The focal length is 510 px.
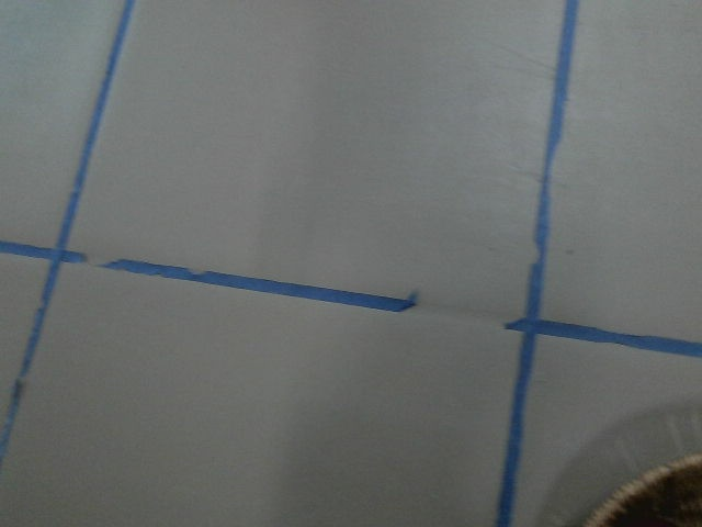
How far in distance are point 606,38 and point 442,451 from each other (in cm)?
34.0

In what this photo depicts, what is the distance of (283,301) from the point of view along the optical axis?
0.398 meters

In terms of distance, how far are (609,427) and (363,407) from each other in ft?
0.550

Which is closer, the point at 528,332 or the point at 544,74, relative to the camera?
the point at 528,332

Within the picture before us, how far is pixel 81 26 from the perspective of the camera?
489 millimetres

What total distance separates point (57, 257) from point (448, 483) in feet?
1.214

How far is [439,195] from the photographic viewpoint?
1.295 ft

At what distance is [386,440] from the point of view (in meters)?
0.364

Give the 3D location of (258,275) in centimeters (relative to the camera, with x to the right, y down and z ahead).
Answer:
(-7.5, 1.1, 40.6)

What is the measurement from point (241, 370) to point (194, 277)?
0.087 m

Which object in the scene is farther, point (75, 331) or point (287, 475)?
point (75, 331)

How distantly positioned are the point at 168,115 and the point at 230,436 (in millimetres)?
280

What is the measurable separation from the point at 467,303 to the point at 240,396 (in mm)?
186

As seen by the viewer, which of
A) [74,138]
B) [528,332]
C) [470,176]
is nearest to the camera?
[528,332]

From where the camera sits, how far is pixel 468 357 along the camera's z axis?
36.6 centimetres

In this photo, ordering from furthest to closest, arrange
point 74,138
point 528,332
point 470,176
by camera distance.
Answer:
point 74,138 > point 470,176 > point 528,332

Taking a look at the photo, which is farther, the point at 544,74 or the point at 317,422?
the point at 544,74

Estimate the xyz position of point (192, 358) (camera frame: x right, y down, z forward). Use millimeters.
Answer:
(-126, 76, 401)

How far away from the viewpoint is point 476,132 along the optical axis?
40.0 centimetres

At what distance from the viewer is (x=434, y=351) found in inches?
14.60

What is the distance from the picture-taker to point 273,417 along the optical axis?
15.01 inches

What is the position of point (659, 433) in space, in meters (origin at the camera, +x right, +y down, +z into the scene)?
(0.204, 0.114, 0.335)

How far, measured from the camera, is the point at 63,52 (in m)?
0.487
